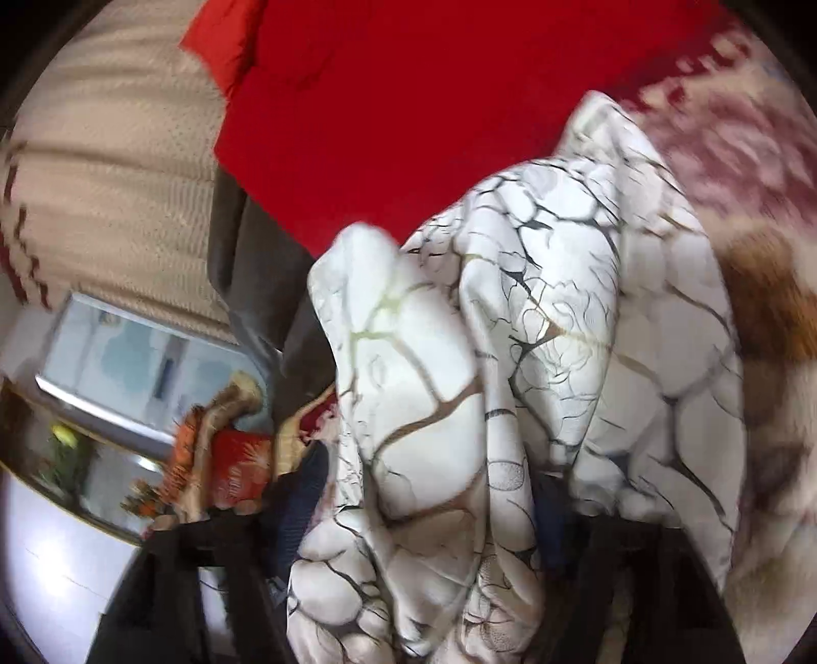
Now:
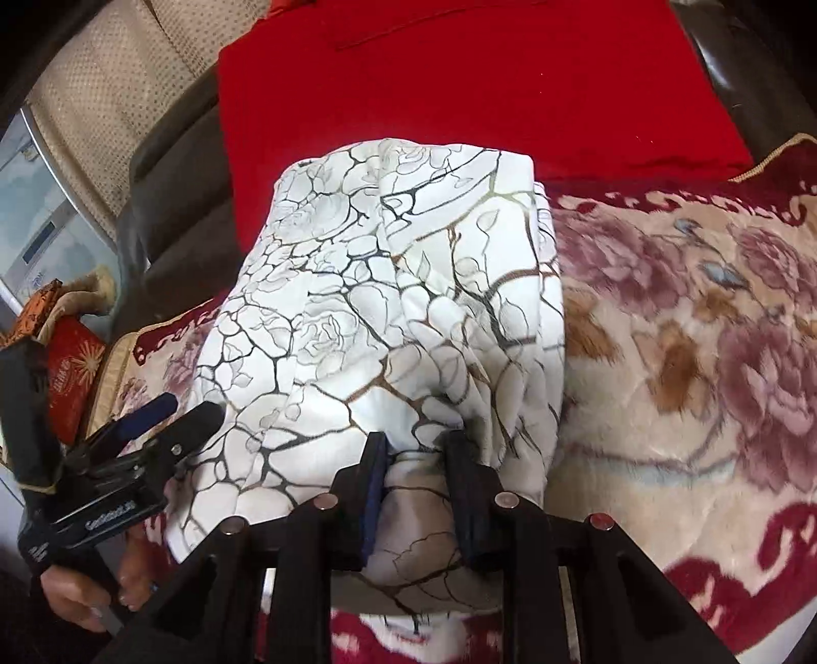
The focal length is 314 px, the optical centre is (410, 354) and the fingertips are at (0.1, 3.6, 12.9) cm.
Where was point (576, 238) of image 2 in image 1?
[701, 142]
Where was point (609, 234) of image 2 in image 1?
[726, 117]
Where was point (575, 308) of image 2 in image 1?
[773, 273]
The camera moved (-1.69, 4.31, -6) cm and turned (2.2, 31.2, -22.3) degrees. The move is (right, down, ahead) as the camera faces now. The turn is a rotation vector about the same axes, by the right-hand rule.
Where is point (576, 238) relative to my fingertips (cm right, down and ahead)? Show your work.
Same point in image 1: (701, 142)
Lens distortion: too large to triangulate
Estimated depth ≈ 22.6 cm
Right of the camera ≈ 14.0 cm
Down from the camera ≈ -9.9 cm
From the fingertips = (right, down, depth) - fingertips = (14.0, -9.9, 22.6) - (0.1, 3.6, 12.9) = (13.9, -13.5, 9.7) cm
If I closed now, would that point be between the fingertips? no
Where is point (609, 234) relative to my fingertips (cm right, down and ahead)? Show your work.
Same point in image 1: (726, 117)
Lens distortion: too large to triangulate
Estimated depth ≈ 22.0 cm
Right of the camera ≈ 17.5 cm
Down from the camera ≈ -10.6 cm
From the fingertips = (right, down, depth) - fingertips = (17.5, -10.6, 22.0) - (0.1, 3.6, 12.9) = (17.4, -14.2, 9.1) cm
If I closed now, would that point be between the fingertips? no
